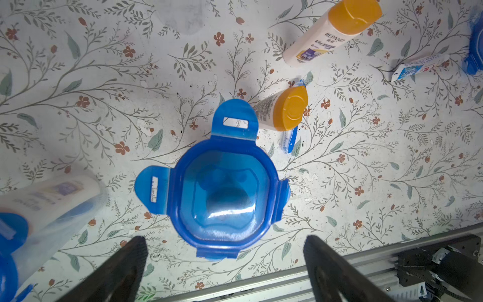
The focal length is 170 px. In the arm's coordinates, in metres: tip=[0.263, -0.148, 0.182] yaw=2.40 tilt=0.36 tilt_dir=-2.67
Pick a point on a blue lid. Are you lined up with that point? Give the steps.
Blue lid: pixel (222, 193)
Where the gripper would land: (225, 220)
Gap right in the image ≈ -0.002 m
Gap up in the image ≈ 0.018 m
Image right, in the arm's axes = (cos(yaw), sin(yaw)) = (cos(2.40), sin(2.40)) = (-0.737, 0.675)
Image up, in the arm's axes = (-sin(yaw), cos(yaw)) = (-0.675, -0.737)
Move = gap right * image right + gap up * image up = -0.002 * (-0.737, 0.675) + 0.018 * (-0.675, -0.737) = (-0.011, -0.015) m
Target = tip + move = (0.263, -0.148) + (-0.011, -0.015) = (0.252, -0.163) m
Length of the move = sqrt((-0.011)^2 + (-0.015)^2) = 0.019 m
Lined up (within 0.02 m)? 0.019 < 0.02, so yes
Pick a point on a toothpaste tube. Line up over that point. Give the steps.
Toothpaste tube: pixel (417, 68)
Where the gripper would land: (225, 220)
Gap right in the image ≈ 0.348 m
Gap up in the image ≈ 0.153 m
Image right, in the arm's axes = (cos(yaw), sin(yaw)) = (cos(2.40), sin(2.40)) = (-0.737, 0.675)
Image up, in the arm's axes = (-sin(yaw), cos(yaw)) = (-0.675, -0.737)
Move = gap right * image right + gap up * image up = 0.348 * (-0.737, 0.675) + 0.153 * (-0.675, -0.737) = (-0.360, 0.122) m
Target = tip + move = (0.263, -0.148) + (-0.360, 0.122) = (-0.097, -0.026) m
Length of the move = sqrt((-0.360)^2 + 0.122^2) = 0.380 m
Lined up already (within 0.02 m)? 0.380 >= 0.02, so no
